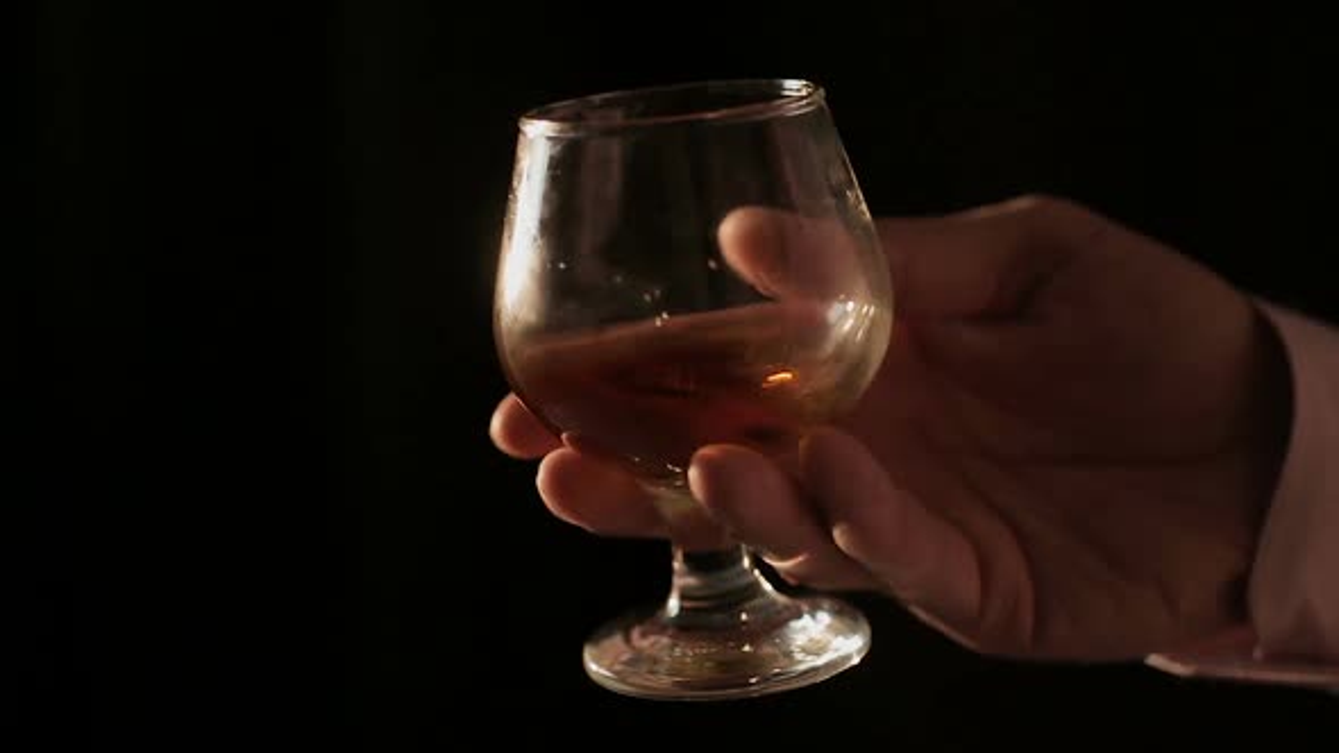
**Tell me the width of the brandy glass in the real world.
A: 7.4 cm
B: 4.2 cm
C: 13.2 cm**
A: 7.4 cm

**How long is it, the brandy glass?
A: 11.8 cm
B: 57.1 cm
C: 33.7 cm
D: 20.0 cm**
A: 11.8 cm

